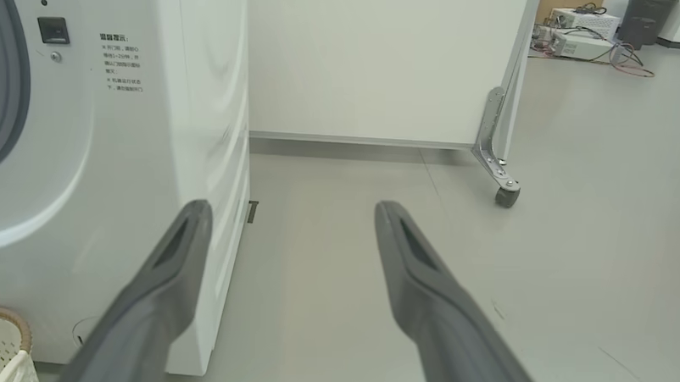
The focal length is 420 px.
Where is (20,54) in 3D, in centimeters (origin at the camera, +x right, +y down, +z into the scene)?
(-27.7, -12.0, 32.2)

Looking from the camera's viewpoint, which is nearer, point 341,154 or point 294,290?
point 294,290

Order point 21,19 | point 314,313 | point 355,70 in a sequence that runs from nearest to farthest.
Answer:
point 21,19, point 314,313, point 355,70

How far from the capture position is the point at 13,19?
12.16 inches

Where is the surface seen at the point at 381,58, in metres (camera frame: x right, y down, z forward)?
(0.094, -0.326, 1.061)

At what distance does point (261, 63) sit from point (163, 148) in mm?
742

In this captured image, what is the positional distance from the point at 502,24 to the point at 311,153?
0.594 meters

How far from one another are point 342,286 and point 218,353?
26.6cm

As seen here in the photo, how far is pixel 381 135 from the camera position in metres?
1.170

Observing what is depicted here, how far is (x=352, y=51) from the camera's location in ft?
3.427

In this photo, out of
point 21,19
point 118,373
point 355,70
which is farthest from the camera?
point 355,70

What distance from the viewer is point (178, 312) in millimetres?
79

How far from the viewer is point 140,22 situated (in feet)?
0.991

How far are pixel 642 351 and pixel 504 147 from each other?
2.068 ft

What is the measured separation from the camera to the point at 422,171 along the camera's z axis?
123.5 cm

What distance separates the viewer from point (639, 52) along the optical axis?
10.554ft

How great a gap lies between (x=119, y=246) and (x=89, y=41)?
211mm

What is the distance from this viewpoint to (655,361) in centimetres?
71.2

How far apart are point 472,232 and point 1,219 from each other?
88.7 cm

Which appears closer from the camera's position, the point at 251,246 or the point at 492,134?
the point at 251,246

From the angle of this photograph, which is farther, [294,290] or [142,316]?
[294,290]

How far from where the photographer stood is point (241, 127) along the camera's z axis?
0.743 metres

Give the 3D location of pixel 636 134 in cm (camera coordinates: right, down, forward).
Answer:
(104.5, -20.1, 163.1)
